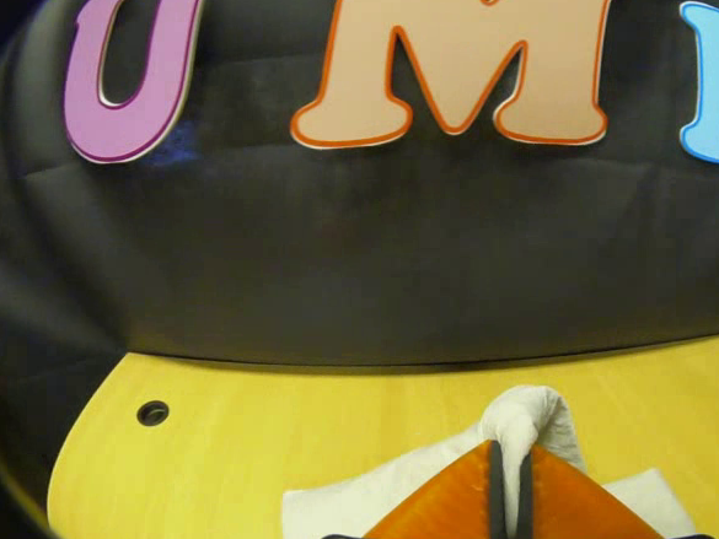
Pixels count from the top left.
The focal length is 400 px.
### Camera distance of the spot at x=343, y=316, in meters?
0.468 meters

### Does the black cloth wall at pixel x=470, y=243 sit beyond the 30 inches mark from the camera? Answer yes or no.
no

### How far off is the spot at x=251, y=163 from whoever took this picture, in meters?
0.382 meters

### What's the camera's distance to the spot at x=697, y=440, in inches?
11.4 inches

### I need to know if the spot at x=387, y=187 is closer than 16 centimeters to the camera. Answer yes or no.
no

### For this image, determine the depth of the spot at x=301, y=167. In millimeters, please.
382 millimeters

